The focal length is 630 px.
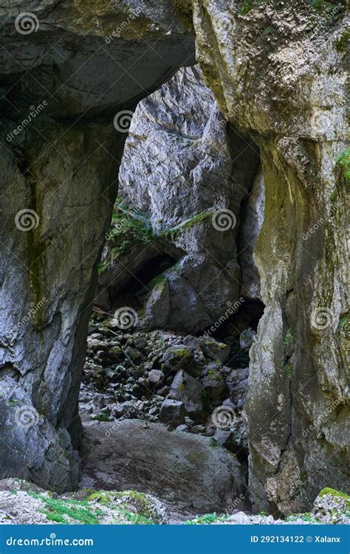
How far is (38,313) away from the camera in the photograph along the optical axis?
11195mm

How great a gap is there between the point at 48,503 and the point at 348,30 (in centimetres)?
653

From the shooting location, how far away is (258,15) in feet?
27.5

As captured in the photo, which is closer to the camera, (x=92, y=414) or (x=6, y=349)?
(x=6, y=349)

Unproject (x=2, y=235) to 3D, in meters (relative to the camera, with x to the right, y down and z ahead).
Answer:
(-3.00, -0.72, 10.93)

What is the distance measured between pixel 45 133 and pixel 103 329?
426 inches

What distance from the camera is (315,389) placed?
888 cm

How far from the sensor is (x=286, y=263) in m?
9.85

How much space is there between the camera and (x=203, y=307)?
22.5m

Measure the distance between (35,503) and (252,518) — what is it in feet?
7.12

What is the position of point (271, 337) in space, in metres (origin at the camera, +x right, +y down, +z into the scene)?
(1.54, 0.96, 10.02)

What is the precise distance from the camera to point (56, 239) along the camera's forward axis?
38.4ft

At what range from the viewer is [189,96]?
24.6 meters

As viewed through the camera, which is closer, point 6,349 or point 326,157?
point 326,157

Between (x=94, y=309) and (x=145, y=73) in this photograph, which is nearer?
(x=145, y=73)

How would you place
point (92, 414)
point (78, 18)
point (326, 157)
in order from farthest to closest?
point (92, 414) → point (78, 18) → point (326, 157)

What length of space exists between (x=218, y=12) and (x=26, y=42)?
3.34 metres

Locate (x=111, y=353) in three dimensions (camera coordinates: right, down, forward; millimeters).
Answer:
(-2039, 2480, 20312)

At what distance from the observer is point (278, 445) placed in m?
9.77

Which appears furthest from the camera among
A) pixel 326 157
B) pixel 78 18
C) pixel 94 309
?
pixel 94 309

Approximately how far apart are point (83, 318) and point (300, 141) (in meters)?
6.10

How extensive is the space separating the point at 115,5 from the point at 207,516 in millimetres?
7388

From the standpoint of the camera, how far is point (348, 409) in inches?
314
